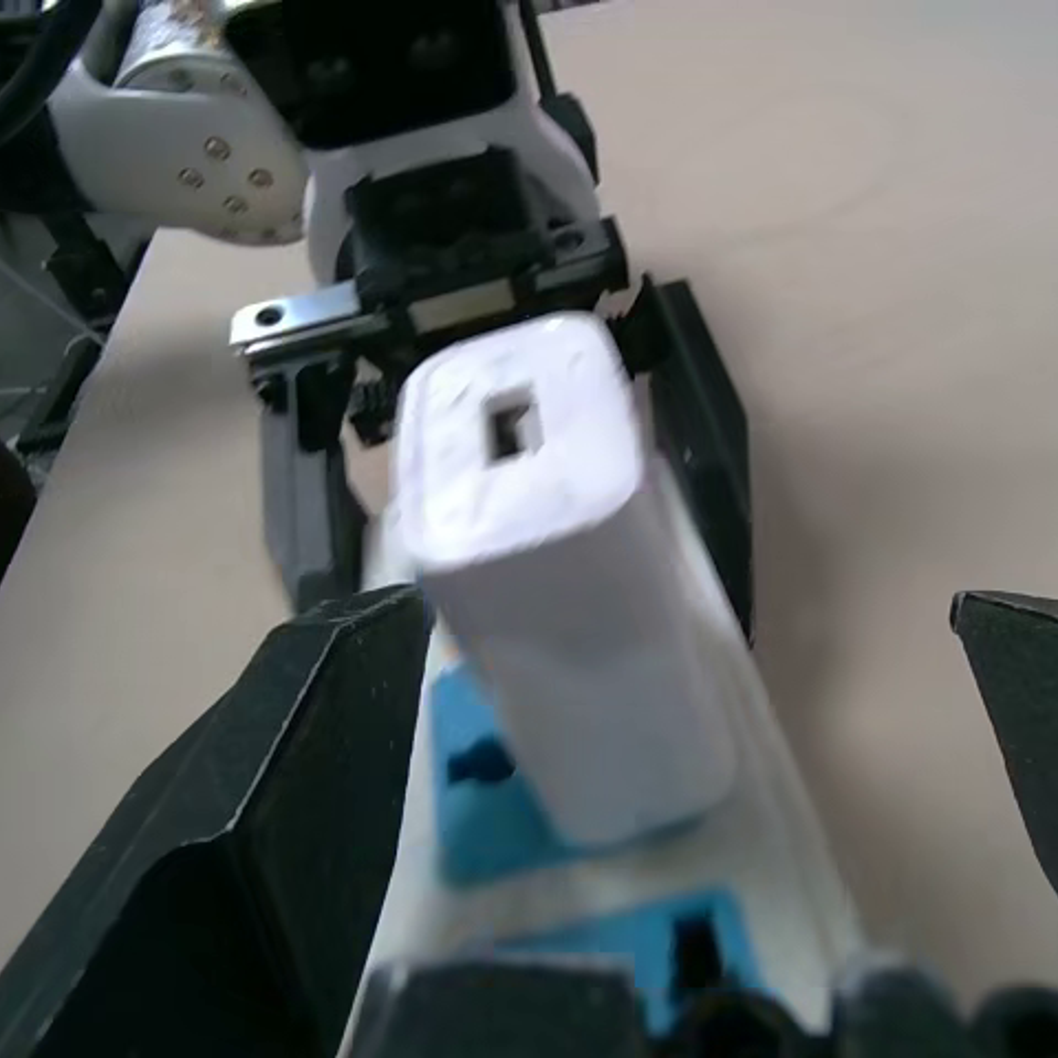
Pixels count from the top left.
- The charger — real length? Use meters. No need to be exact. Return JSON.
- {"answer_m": 0.07}
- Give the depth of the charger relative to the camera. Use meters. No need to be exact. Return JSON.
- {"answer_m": 0.09}
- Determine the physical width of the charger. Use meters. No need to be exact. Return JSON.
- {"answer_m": 0.03}
